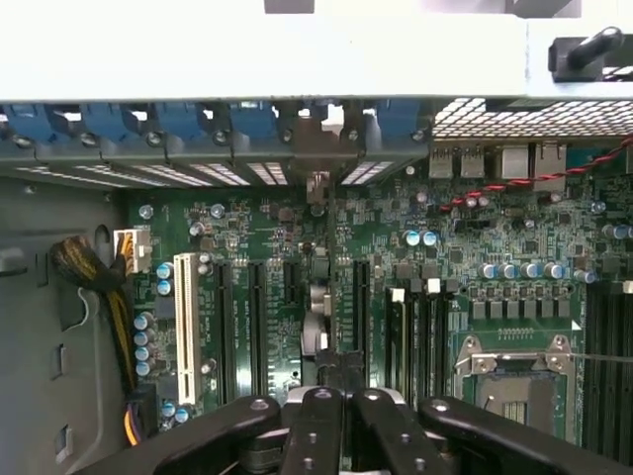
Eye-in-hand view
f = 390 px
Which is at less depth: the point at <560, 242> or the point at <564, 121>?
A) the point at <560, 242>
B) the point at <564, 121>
B)
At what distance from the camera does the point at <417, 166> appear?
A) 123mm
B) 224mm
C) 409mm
B)
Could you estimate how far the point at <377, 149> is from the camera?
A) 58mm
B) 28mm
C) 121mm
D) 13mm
C)
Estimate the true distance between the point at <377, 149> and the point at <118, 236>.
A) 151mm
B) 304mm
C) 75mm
A)
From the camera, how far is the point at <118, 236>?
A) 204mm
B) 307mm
A)
